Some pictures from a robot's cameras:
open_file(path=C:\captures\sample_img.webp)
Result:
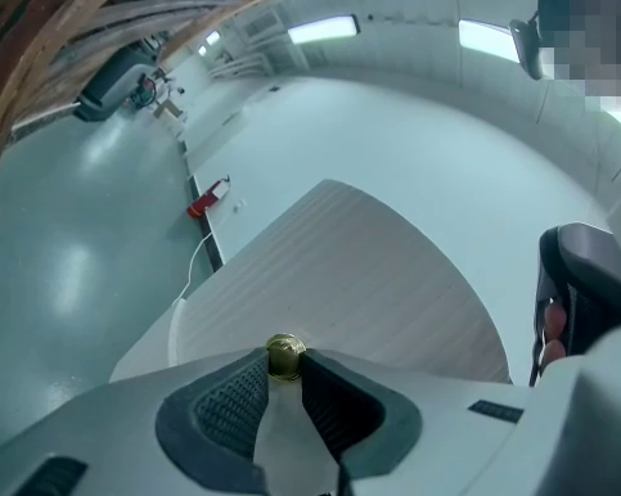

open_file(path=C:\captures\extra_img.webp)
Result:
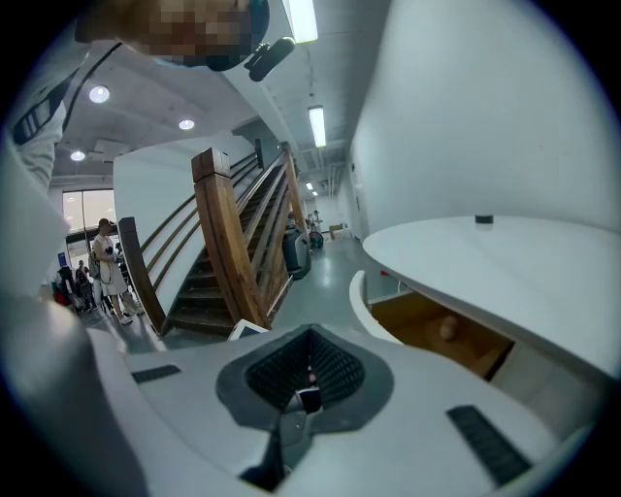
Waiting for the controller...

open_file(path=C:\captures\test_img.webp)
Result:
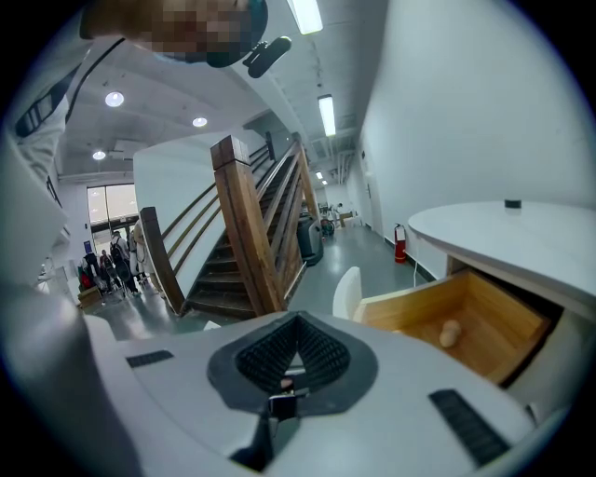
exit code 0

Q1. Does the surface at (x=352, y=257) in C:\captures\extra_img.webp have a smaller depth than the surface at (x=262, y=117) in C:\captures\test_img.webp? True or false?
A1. True

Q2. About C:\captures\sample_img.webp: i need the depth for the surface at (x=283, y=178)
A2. 1.43 m

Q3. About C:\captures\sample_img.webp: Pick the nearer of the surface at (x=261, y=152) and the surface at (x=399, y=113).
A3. The surface at (x=399, y=113)

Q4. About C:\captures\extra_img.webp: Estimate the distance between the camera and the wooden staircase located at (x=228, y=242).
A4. 0.67 m

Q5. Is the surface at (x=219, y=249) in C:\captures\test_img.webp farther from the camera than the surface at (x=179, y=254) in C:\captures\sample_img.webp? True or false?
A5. True

